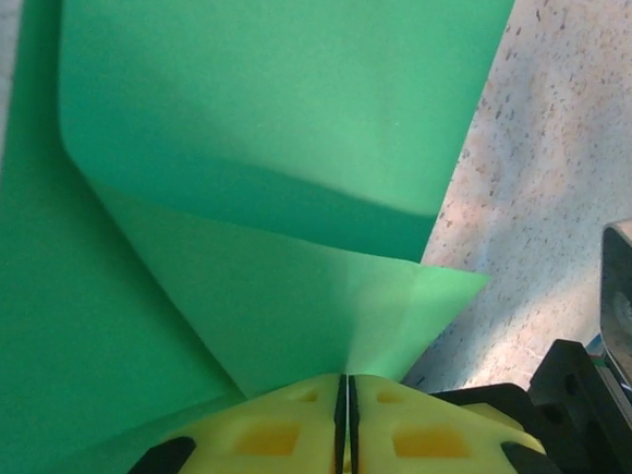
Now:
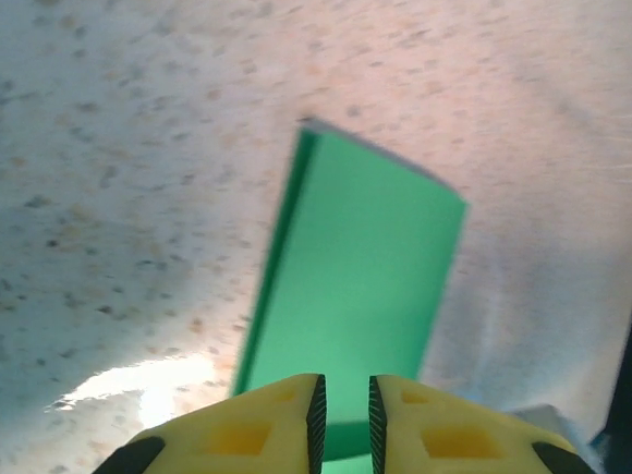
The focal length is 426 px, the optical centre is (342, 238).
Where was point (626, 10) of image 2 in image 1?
out of view
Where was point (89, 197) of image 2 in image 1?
out of view
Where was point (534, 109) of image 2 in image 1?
out of view
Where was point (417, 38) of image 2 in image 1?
out of view
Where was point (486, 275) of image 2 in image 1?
[562, 44]
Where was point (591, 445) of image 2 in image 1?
[595, 339]
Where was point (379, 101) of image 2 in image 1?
out of view
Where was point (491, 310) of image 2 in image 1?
[557, 112]
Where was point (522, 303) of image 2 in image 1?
[587, 124]
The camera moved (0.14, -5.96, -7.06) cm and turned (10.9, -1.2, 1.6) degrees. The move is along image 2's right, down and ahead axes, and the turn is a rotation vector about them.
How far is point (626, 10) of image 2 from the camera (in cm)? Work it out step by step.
Match in image 1: out of view, so can't triangulate
Depth ≈ 30.1 cm
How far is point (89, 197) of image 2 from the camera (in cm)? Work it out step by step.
Match in image 1: out of view, so can't triangulate
Depth ≈ 8.7 cm
